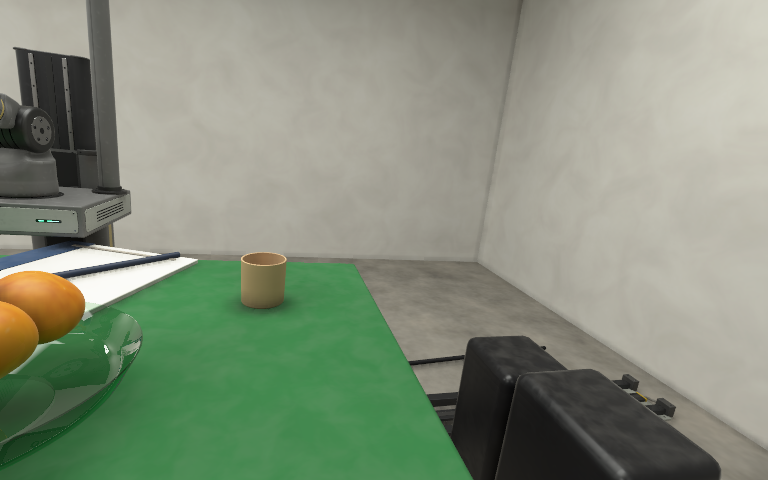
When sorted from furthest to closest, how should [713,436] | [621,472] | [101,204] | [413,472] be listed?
1. [713,436]
2. [101,204]
3. [621,472]
4. [413,472]

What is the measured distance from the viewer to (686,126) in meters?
2.048

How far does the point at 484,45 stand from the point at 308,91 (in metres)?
1.730

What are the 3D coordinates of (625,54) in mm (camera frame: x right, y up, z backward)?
(1575, 1210, -2436)

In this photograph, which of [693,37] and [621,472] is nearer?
[621,472]

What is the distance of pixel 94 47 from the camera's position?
102.1 cm

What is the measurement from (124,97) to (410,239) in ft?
8.992

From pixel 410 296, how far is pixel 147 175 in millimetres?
2407

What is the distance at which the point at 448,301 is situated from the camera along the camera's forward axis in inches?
115.78

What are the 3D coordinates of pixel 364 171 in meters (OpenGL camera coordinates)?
(-0.187, 0.655, -3.575)

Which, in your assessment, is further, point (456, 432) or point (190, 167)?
point (190, 167)

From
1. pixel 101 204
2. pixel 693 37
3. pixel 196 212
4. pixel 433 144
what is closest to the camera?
pixel 101 204

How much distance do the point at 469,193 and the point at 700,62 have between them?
6.977 feet

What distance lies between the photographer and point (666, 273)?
6.956 ft

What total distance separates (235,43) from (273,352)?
10.443 ft

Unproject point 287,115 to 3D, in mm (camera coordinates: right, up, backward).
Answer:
(-847, 1092, -3277)

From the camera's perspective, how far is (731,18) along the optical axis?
1.861 meters

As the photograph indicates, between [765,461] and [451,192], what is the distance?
2.838 m

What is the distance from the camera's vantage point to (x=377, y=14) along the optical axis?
3.249m

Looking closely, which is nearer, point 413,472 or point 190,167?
point 413,472

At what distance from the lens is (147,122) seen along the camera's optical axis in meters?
3.029

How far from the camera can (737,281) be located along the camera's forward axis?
70.52 inches

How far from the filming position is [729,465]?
1543 mm
